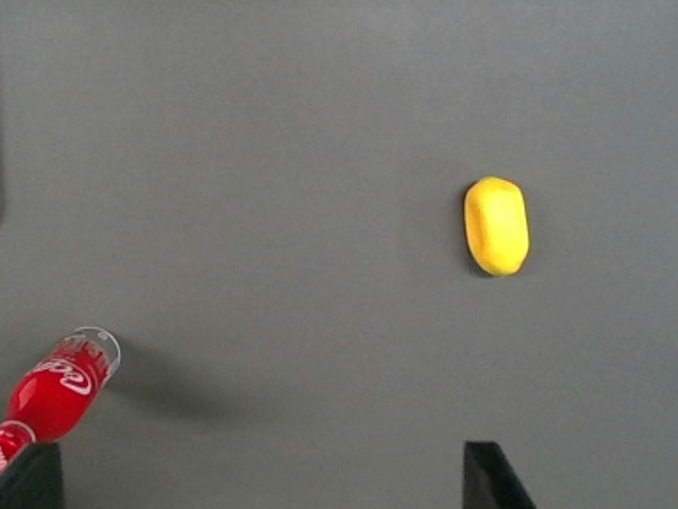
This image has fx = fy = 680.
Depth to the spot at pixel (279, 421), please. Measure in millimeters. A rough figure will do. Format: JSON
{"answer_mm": 619}
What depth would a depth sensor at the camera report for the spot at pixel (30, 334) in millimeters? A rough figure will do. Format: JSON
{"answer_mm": 586}
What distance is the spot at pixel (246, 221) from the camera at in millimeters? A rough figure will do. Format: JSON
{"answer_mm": 583}
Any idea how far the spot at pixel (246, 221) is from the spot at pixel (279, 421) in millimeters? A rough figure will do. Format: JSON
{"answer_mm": 184}
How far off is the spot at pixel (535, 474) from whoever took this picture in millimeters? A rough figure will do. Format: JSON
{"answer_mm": 648}
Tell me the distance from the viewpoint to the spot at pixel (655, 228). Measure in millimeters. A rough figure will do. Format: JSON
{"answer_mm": 614}
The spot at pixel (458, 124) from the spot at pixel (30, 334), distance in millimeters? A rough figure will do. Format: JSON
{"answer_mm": 415}
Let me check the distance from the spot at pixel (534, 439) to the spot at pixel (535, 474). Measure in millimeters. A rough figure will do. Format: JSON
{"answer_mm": 35}
